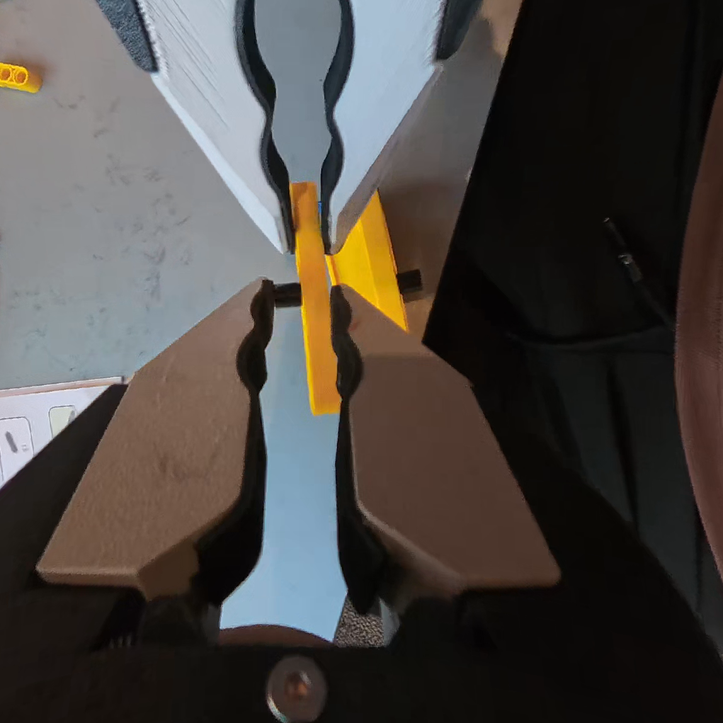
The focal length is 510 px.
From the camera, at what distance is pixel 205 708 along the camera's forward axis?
4.9 cm

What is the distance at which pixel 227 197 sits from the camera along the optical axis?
19.1 centimetres

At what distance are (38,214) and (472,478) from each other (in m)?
0.215

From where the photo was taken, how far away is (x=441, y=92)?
6.99 inches

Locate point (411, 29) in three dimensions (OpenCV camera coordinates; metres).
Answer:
(0.009, -0.068, 0.102)

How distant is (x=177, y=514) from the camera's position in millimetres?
70

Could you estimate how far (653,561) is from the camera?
7.2 cm

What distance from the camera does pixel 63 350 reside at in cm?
20.7

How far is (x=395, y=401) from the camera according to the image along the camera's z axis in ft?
0.304

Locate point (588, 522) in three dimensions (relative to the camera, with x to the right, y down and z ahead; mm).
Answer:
(30, 22, 76)

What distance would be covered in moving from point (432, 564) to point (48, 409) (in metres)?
0.205

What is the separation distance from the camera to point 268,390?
0.648 feet

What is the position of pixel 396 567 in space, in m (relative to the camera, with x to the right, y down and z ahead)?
(0.004, 0.027, 0.070)

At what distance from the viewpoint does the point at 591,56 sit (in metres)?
0.244

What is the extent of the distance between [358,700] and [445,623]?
1.5 cm
